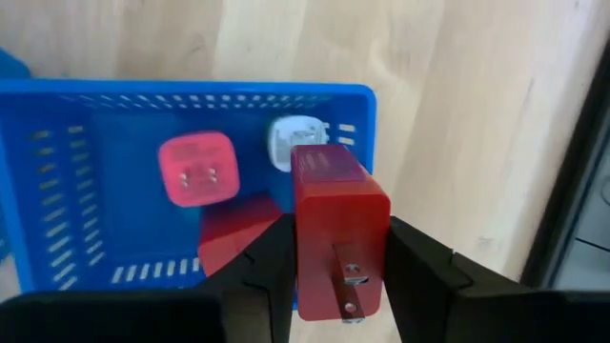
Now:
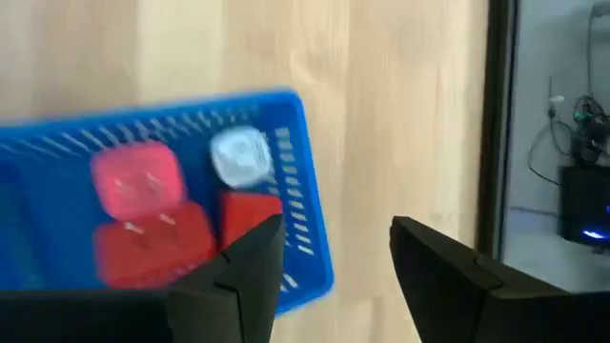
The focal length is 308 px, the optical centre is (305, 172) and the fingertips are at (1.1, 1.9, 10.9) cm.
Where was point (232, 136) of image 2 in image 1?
[293, 122]
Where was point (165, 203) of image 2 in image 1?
[221, 196]
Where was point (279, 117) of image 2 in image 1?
[348, 112]
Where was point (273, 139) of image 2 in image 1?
[335, 132]
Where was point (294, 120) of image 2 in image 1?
[364, 118]
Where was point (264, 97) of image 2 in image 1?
[338, 91]
